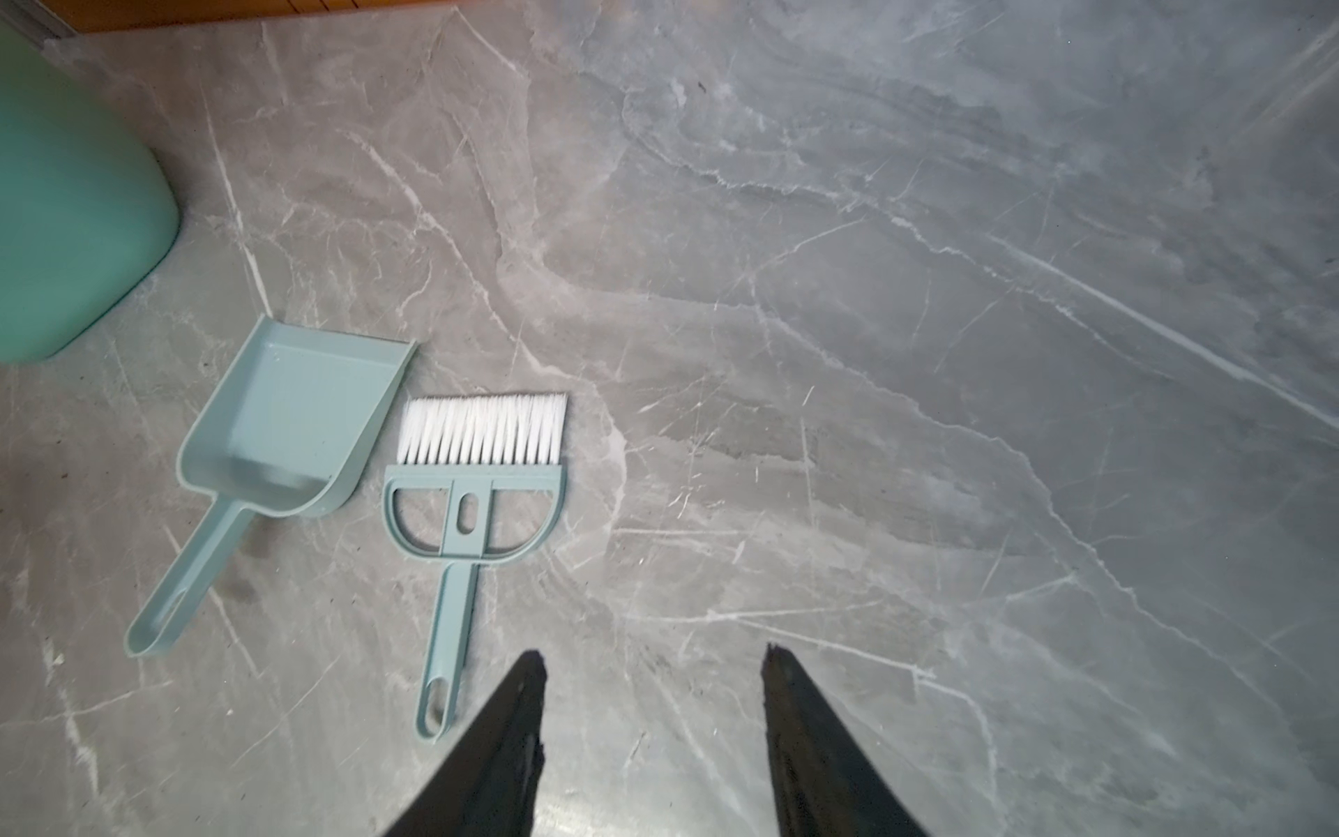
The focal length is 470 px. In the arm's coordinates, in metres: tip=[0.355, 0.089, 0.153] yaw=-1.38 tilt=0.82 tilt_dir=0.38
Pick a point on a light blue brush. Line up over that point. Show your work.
Light blue brush: at (481, 446)
Where the gripper would land: (706, 618)
Gap right in the image ≈ -0.126 m
Gap up in the image ≈ 0.085 m
Image right, in the arm's axes = (cos(yaw), sin(yaw)) = (cos(-1.38), sin(-1.38)) = (0.190, -0.982)
Image up, in the arm's axes = (-sin(yaw), cos(yaw)) = (0.982, 0.190)
Move = gap right · image right + gap up · image up = -0.126 · (0.190, -0.982) + 0.085 · (0.982, 0.190) = (0.060, 0.140) m
New position = tip + move = (0.355, 0.089) + (0.060, 0.140) = (0.415, 0.229) m
Distance to move = √(0.060² + 0.140²) = 0.152 m
Lined up before the move (within 0.02 m)? 0.152 ≥ 0.02, so no
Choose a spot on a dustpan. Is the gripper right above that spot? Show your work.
Dustpan: at (276, 448)
Where the gripper would land: (706, 618)
Gap right in the image ≈ -0.271 m
Gap up in the image ≈ 0.092 m
Image right, in the arm's axes = (cos(yaw), sin(yaw)) = (cos(-1.38), sin(-1.38)) = (0.190, -0.982)
Image up, in the arm's axes = (-sin(yaw), cos(yaw)) = (0.982, 0.190)
Move = gap right · image right + gap up · image up = -0.271 · (0.190, -0.982) + 0.092 · (0.982, 0.190) = (0.039, 0.284) m
New position = tip + move = (0.355, 0.089) + (0.039, 0.284) = (0.394, 0.373) m
Distance to move = √(0.039² + 0.284²) = 0.287 m
Lined up (within 0.02 m)? 0.287 ≥ 0.02, so no
